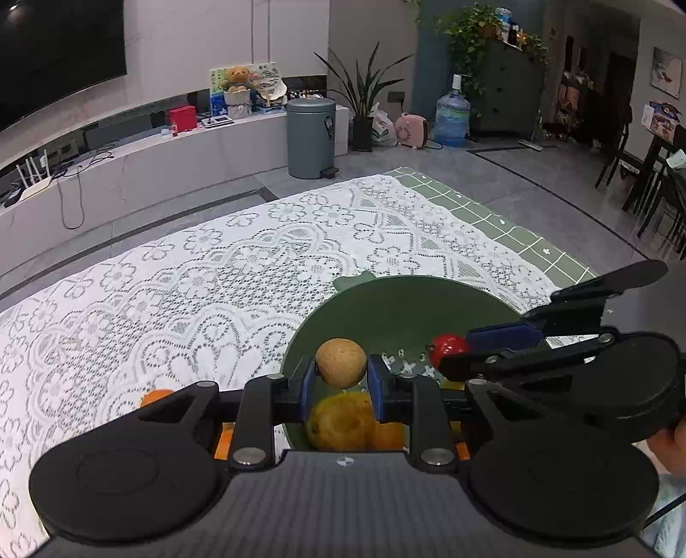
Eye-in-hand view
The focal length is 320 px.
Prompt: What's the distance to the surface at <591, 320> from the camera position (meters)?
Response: 0.139 meters

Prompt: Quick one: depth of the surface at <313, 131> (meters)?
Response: 1.438 meters

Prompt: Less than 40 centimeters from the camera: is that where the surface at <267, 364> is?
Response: yes

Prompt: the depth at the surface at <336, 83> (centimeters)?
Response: 177.1 centimeters

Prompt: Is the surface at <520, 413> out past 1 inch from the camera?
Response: yes

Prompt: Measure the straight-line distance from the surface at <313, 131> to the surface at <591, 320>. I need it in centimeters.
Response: 154.4 centimeters

